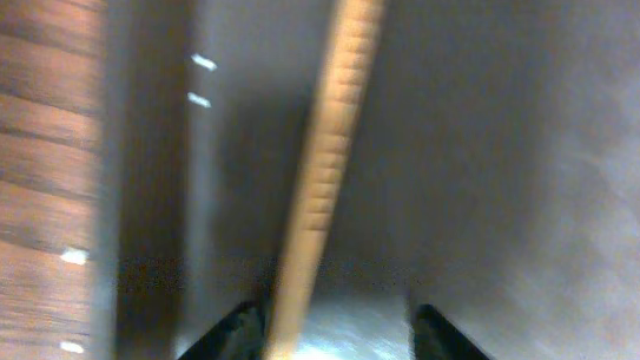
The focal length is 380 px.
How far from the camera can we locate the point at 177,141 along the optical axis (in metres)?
0.091

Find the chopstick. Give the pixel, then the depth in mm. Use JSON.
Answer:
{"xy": [329, 151], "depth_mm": 93}

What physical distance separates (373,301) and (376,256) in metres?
0.012

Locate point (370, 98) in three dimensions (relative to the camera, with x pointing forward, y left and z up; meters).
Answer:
(0.091, -0.012, 0.019)

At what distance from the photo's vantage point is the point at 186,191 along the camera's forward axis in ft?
0.305

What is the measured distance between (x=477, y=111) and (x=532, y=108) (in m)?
0.014

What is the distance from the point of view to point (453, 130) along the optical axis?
3.63 inches

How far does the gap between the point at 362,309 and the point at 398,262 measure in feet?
0.051

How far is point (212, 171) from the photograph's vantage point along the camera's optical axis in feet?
0.304

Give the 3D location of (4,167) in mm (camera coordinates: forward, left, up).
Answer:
(92, 73, 3)

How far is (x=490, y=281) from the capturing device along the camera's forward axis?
97 millimetres

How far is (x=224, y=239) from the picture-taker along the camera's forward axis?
0.095m

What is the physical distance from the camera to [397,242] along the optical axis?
0.096 meters

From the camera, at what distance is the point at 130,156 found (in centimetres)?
9.2

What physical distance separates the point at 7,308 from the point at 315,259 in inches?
3.01
